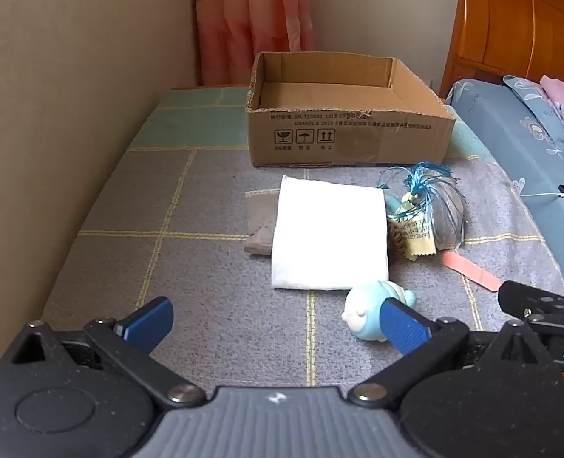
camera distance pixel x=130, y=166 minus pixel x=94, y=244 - 89 millimeters.
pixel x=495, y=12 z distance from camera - 785 millimeters.
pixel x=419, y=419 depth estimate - 49 millimeters.
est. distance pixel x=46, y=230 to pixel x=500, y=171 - 586 millimeters.
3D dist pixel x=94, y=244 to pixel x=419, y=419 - 340 millimeters.
